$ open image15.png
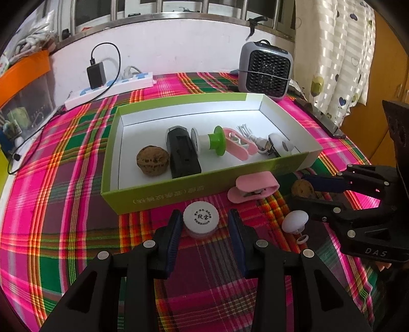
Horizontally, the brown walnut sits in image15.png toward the right.
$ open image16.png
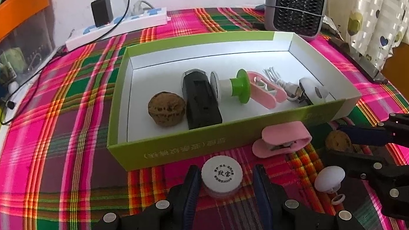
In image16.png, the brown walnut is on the right.
